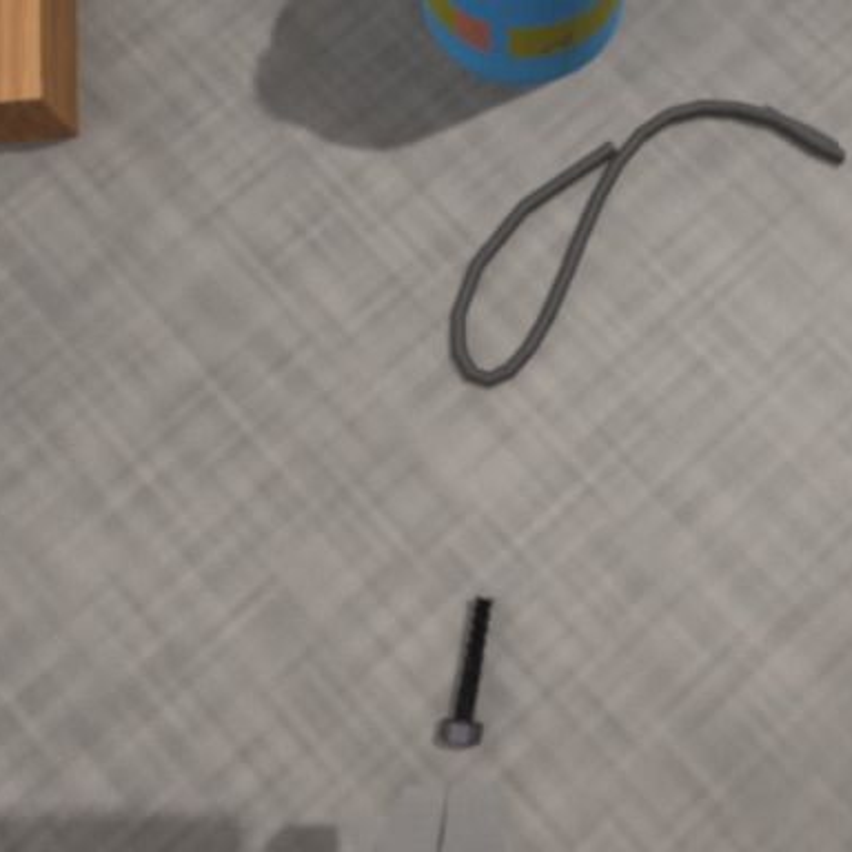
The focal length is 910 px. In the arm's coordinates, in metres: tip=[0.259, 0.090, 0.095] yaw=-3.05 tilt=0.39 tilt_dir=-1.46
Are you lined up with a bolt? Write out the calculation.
Bolt: at (469, 686)
Going straight down, the gripper lands at: (482, 705)
Error right in the image ≈ -0.002 m
Error up in the image ≈ 0.006 m
Image right, in the arm's axes = (cos(yaw), sin(yaw)) = (cos(-3.05), sin(-3.05)) = (-0.996, -0.091)
Image up, in the arm's axes = (-sin(yaw), cos(yaw)) = (0.091, -0.996)
Move = error right · image right + error up · image up = -0.002 · (-0.996, -0.091) + 0.006 · (0.091, -0.996) = (0.003, -0.006) m
Target = tip + move = (0.259, 0.090) + (0.003, -0.006) = (0.262, 0.084) m
Length of the move = √(0.003² + (-0.006)²) = 0.007 m
Lined up (within 0.02 m)? 0.007 < 0.02, so yes
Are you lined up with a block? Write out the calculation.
Block: at (16, 67)
Going straight down, the gripper lands at: (482, 705)
Error right in the image ≈ -0.137 m
Error up in the image ≈ 0.178 m
Image right, in the arm's axes = (cos(yaw), sin(yaw)) = (cos(-3.05), sin(-3.05)) = (-0.996, -0.091)
Image up, in the arm's axes = (-sin(yaw), cos(yaw)) = (0.091, -0.996)
Move = error right · image right + error up · image up = -0.137 · (-0.996, -0.091) + 0.178 · (0.091, -0.996) = (0.153, -0.165) m
Target = tip + move = (0.259, 0.090) + (0.153, -0.165) = (0.412, -0.075) m
Length of the move = √(0.153² + (-0.165)²) = 0.225 m
Lined up (within 0.02 m)? 0.225 ≥ 0.02, so no
